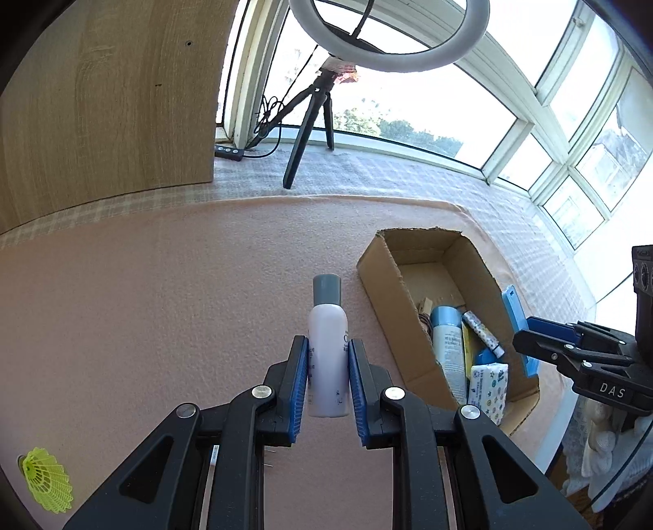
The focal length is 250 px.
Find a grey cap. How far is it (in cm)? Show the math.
Position in the image: (327, 288)
Endpoints: (313, 289), (341, 289)
Size in pixels = 341 - 313 = 28 px
Physical size: about 1.4 cm
Distance from the camera = focal length * physical size / size in pixels = 250 * 1.4 / 28 = 12.5 cm
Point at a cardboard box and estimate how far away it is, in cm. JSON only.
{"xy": [418, 256], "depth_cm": 33.1}
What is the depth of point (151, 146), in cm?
23.4
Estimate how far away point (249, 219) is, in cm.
29.8
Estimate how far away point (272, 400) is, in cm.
7.1
